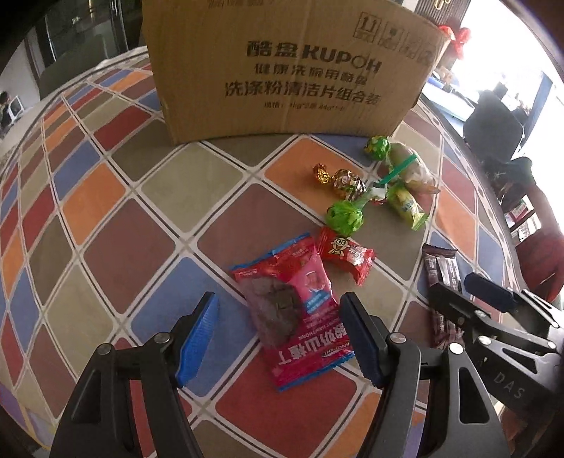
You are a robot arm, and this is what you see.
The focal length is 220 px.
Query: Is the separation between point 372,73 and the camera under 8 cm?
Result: No.
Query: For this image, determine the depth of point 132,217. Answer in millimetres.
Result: 140
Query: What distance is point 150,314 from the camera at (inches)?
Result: 4.6
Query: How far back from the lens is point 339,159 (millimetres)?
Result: 183
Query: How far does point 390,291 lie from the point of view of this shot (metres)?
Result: 0.140
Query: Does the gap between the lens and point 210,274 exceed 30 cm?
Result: No.
